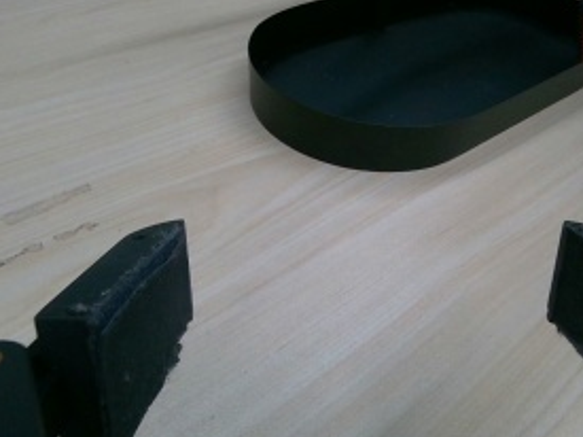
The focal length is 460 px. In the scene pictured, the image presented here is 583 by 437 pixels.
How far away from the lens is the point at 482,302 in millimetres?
193

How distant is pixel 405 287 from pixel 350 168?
0.080 metres

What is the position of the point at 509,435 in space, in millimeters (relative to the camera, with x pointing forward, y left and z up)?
(155, -77, -76)

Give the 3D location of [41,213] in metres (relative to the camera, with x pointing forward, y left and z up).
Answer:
(0.225, 0.116, 0.003)

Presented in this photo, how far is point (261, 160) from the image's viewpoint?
25.5 cm

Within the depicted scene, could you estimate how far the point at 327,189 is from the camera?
0.239 metres

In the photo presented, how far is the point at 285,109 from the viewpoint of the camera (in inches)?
9.86

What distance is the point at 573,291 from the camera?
0.284 ft

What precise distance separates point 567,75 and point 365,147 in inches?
6.24

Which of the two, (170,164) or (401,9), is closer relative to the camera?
(170,164)

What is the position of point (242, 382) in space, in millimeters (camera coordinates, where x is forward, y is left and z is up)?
(169, 17, -59)

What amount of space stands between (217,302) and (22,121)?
0.171 m

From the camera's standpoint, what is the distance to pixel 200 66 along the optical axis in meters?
0.321

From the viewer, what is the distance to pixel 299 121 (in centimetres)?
24.8

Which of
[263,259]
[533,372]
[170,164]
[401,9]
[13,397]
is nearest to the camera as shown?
[13,397]

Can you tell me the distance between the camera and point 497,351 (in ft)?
0.581

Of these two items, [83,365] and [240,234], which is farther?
[240,234]

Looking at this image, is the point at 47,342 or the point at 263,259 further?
the point at 263,259

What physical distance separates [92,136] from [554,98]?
0.293 m

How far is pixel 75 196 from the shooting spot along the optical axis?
233 millimetres

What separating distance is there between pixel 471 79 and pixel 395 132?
0.127 meters

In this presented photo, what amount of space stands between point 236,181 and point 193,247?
0.046 meters

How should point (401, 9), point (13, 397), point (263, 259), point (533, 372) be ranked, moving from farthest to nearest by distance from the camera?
1. point (401, 9)
2. point (263, 259)
3. point (533, 372)
4. point (13, 397)
